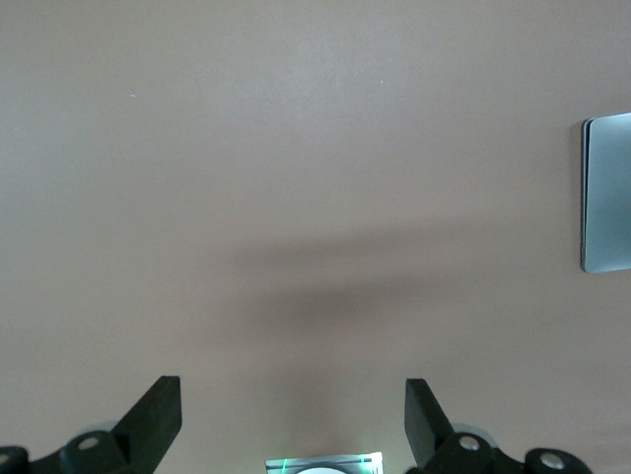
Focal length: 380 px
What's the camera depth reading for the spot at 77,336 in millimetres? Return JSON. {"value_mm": 587}
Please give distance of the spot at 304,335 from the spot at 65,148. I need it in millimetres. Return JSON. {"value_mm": 425}
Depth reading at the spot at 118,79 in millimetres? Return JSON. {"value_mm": 496}
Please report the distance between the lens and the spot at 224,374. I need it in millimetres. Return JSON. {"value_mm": 593}
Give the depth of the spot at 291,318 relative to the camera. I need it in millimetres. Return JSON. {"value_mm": 567}
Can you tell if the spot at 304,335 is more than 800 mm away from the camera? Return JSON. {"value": false}
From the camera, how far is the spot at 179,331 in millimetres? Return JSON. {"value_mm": 578}
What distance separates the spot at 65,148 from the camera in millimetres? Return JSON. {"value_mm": 520}
